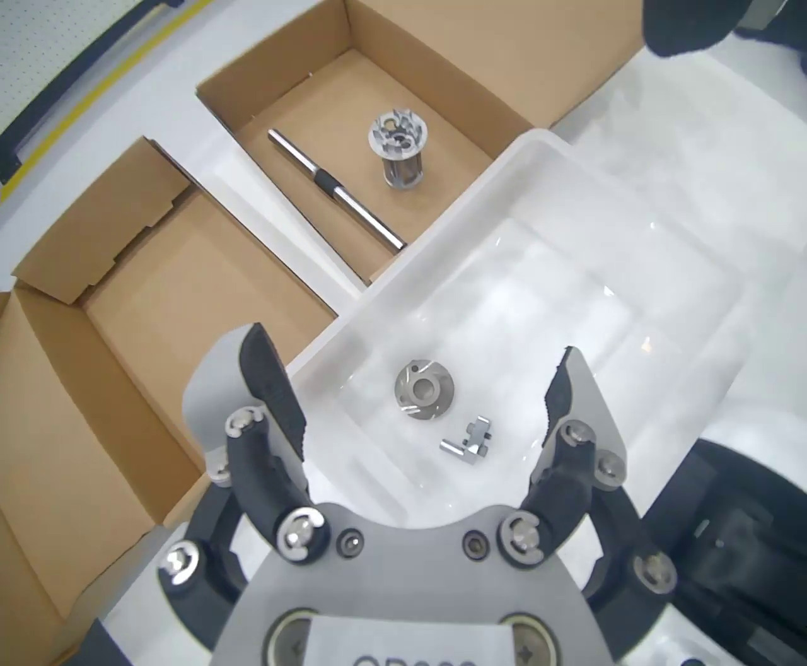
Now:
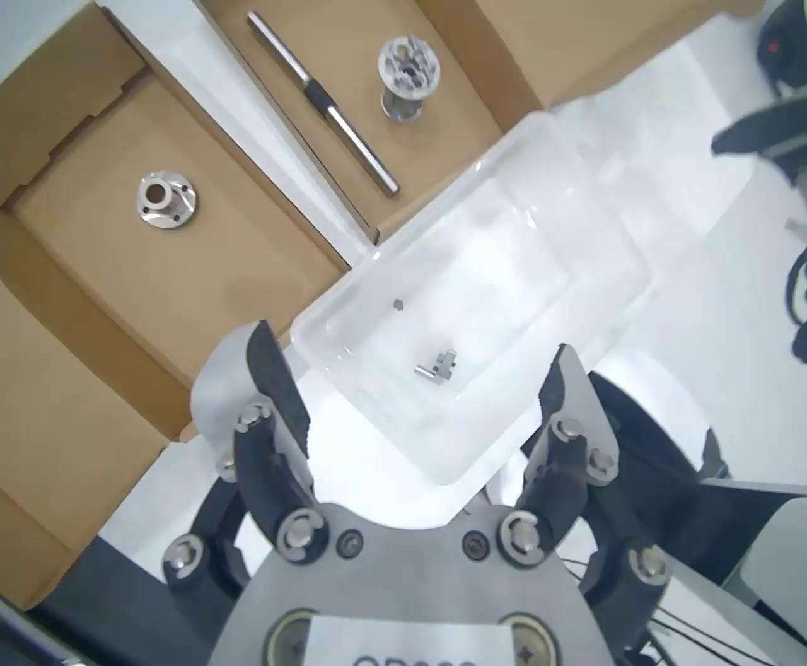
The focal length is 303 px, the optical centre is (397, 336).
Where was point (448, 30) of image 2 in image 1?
[440, 103]
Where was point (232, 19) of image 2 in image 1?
[258, 139]
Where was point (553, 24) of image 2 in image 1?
[536, 59]
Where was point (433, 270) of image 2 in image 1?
[452, 323]
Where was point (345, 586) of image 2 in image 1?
on the gripper
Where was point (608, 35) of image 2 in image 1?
[599, 49]
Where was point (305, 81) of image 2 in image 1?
[314, 171]
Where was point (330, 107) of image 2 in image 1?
[336, 188]
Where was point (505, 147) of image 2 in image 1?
[496, 172]
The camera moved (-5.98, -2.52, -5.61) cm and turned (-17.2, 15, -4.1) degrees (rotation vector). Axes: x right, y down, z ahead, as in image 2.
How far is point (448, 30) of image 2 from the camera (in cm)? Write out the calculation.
In image 1: (440, 103)
Lens distortion: too large to triangulate
Estimated depth ≈ 30.2 cm
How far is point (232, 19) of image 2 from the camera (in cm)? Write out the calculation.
In image 1: (258, 139)
Lens distortion: too large to triangulate
Estimated depth ≈ 27.8 cm
